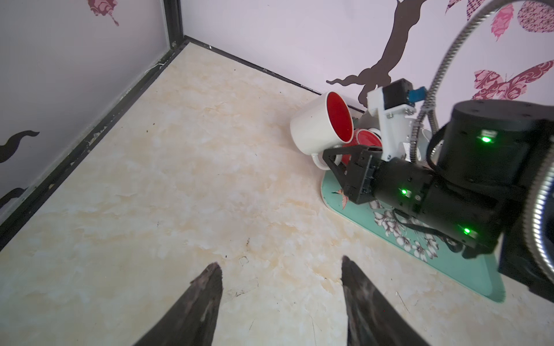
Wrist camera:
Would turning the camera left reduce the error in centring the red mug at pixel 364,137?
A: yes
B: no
B: no
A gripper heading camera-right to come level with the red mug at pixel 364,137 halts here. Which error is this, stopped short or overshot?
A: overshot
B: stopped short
B: stopped short
